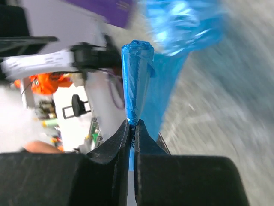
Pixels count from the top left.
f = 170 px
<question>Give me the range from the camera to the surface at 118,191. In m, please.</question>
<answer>0.064</answer>
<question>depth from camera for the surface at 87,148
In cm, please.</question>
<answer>109.5</answer>
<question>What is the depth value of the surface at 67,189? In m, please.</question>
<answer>0.030</answer>
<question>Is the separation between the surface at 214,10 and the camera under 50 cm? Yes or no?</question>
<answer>yes</answer>
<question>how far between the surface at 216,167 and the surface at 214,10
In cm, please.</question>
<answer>29.3</answer>
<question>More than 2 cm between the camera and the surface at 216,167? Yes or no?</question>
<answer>yes</answer>
